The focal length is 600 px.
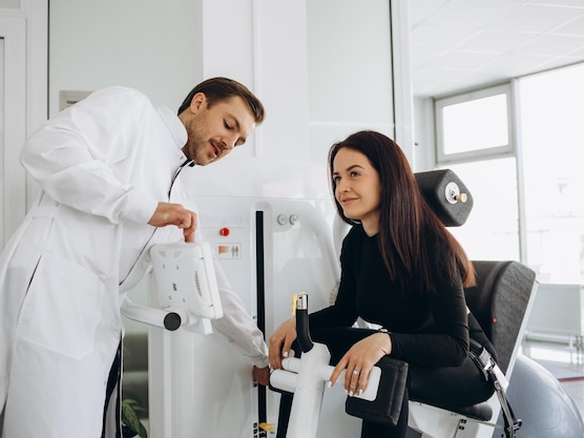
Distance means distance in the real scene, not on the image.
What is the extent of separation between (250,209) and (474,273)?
0.76 meters

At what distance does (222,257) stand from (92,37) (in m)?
1.98

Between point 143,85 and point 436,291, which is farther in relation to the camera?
point 143,85

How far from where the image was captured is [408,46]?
2.43 meters

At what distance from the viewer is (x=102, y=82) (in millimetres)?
3353

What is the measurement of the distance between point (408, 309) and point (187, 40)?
2409 mm

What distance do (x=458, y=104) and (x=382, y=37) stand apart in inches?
203

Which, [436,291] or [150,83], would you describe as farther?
[150,83]

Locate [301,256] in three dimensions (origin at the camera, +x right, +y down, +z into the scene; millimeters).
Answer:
(35, 135, 2150)

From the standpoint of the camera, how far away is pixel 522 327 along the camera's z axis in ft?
6.17

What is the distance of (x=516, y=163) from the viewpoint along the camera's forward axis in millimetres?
6670

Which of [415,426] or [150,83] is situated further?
[150,83]

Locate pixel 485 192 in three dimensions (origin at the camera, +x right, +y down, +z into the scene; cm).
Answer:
(224, -30, 702)

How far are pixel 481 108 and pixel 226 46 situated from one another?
5559 mm

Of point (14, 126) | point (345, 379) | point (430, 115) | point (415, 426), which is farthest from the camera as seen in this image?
point (430, 115)

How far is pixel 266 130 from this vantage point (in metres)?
2.15

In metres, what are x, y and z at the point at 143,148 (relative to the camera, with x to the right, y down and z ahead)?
(-0.41, -0.19, 1.64)

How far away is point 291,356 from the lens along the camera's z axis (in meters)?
1.76

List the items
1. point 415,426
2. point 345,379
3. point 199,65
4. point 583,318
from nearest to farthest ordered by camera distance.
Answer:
point 345,379
point 415,426
point 199,65
point 583,318

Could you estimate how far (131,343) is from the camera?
3263mm

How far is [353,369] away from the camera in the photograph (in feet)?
4.59

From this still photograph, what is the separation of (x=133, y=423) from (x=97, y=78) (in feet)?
6.09

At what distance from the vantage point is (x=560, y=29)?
543 cm
